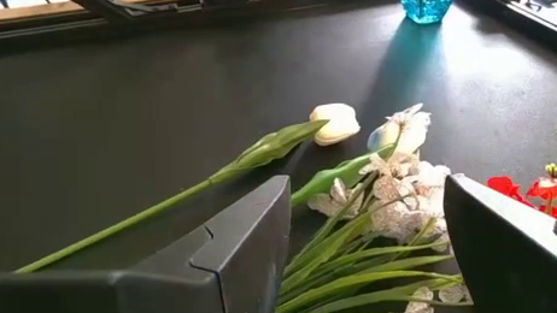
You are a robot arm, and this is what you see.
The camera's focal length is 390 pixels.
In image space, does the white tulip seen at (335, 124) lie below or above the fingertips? In the picture, the white tulip seen at (335, 124) is above the fingertips.
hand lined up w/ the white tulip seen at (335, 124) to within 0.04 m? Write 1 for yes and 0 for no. 0
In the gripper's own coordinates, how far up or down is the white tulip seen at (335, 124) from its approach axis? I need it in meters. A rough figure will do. You'd move 0.06 m down.
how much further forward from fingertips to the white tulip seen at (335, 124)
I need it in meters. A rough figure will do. 0.21 m from the fingertips.
